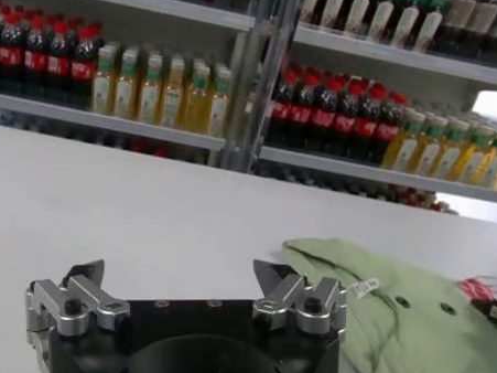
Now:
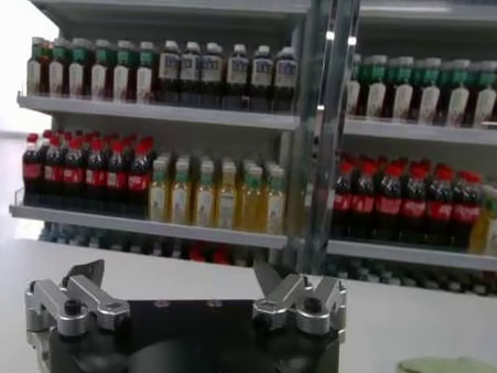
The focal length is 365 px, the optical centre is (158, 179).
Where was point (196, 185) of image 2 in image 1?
[142, 80]
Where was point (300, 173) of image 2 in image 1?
[248, 79]
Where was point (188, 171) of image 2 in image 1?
[136, 64]
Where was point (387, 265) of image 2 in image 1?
[311, 173]
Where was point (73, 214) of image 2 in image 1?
[11, 99]
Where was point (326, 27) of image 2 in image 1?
out of view
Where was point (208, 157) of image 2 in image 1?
[158, 51]
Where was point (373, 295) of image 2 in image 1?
[287, 193]
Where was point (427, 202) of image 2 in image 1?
[356, 118]
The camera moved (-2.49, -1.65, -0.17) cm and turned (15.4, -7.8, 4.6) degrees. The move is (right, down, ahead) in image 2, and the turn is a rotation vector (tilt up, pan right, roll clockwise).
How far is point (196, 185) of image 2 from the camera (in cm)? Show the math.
Match in image 1: (142, 80)
Lens distortion: small
Without the rotation = (142, 80) rotated by (-15.4, 7.8, -4.6) degrees = (188, 180)
Shift in x = 188 - 196 = -8 px, too small to triangulate
Depth: about 116.2 cm
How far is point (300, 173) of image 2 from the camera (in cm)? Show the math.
Match in image 1: (248, 79)
Lens distortion: small
Without the rotation = (248, 79) rotated by (-15.4, 7.8, -4.6) degrees = (294, 169)
Shift in x = 294 - 300 = -6 px, too small to triangulate
Depth: about 103.6 cm
